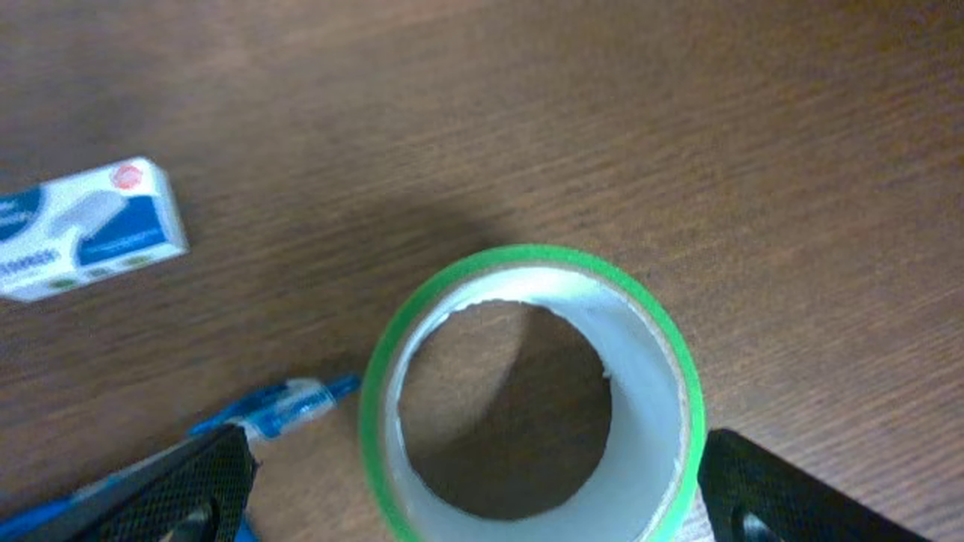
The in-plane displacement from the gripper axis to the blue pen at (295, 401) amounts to 5.9 cm to the left and 3.3 cm down.
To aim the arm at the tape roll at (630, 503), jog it 4.4 cm to the right and 4.7 cm down.
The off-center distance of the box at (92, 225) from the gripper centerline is 12.3 cm to the left.
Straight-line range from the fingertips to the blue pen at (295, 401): 8.6 cm.
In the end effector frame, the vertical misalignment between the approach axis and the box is 2.0 cm up.
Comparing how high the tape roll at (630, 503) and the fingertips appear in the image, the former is lower.
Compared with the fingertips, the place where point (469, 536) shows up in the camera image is lower.
